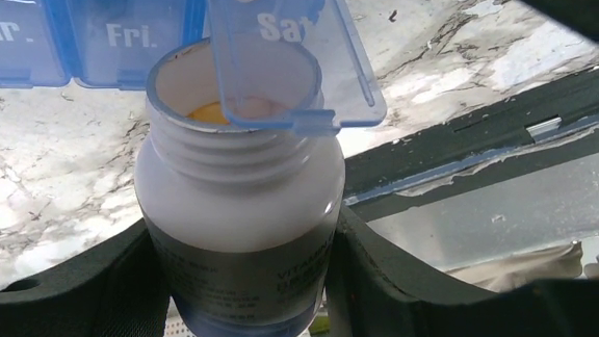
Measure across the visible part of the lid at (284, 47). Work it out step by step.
Actual span ~ 2.7 cm
Endpoints: (215, 59), (358, 35)
Span in pixels = sqrt((358 - 215)**2 + (59 - 35)**2) = 145 px
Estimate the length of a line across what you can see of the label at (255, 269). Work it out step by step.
Actual span ~ 4.2 cm
Endpoints: (166, 274), (327, 266)
Span in pixels = sqrt((327 - 166)**2 + (274 - 266)**2) = 161 px
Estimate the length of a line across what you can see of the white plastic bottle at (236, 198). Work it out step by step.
Actual span ~ 4.7 cm
Endpoints: (135, 184), (338, 212)
Span in pixels = sqrt((338 - 135)**2 + (212 - 184)**2) = 205 px
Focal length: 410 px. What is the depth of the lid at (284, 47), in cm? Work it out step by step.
Distance from the camera = focal length * actual span / span in pixels = 410 * 2.7 / 145 = 7.6 cm
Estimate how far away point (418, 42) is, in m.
0.144
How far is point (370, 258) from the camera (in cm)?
8.8
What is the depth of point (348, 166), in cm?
23.8
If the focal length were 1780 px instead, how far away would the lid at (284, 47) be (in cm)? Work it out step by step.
Distance from the camera = focal length * actual span / span in pixels = 1780 * 2.7 / 145 = 33.1 cm
